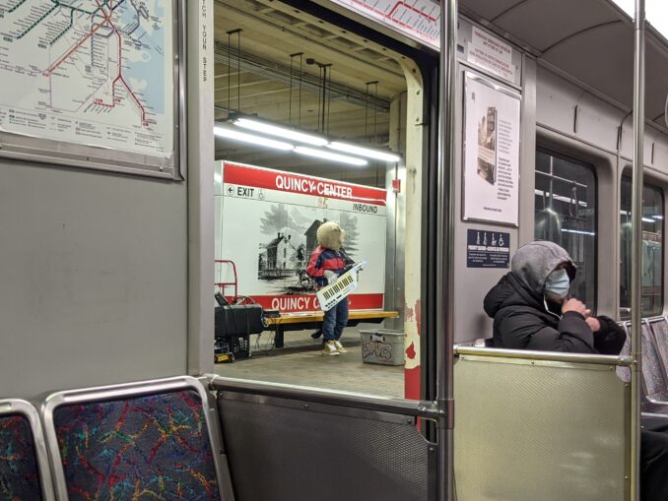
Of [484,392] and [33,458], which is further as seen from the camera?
[484,392]

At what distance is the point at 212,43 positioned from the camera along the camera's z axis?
2.41 meters

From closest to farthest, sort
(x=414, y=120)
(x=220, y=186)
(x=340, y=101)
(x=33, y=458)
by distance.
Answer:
(x=33, y=458), (x=414, y=120), (x=220, y=186), (x=340, y=101)

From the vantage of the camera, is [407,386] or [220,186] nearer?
[407,386]

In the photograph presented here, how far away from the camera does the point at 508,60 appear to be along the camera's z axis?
4402 mm

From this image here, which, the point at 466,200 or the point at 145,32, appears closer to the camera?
the point at 145,32

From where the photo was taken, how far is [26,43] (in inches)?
73.2

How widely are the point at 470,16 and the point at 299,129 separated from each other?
5.18 meters

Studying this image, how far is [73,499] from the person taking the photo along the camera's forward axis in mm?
1636

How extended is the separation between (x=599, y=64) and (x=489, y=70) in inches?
47.1

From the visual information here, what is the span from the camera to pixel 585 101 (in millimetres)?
5526

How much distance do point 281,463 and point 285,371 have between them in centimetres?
636

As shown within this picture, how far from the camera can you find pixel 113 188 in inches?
80.5

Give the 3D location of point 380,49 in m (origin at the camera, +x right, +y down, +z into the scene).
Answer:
(0.22, -0.97, 3.65)

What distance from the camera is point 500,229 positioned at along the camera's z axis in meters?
4.32

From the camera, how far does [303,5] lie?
308 centimetres

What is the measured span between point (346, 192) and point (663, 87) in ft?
19.1

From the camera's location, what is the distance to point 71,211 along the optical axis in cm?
193

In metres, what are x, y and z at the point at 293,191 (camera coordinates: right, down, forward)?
(-0.58, -0.83, 10.38)

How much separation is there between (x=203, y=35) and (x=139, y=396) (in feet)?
3.80

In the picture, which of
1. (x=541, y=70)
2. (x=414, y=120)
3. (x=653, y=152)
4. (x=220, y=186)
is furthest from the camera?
(x=220, y=186)

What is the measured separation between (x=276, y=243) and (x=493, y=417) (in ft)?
23.0

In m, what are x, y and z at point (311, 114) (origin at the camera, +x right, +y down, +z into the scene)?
(-0.38, -2.29, 12.58)
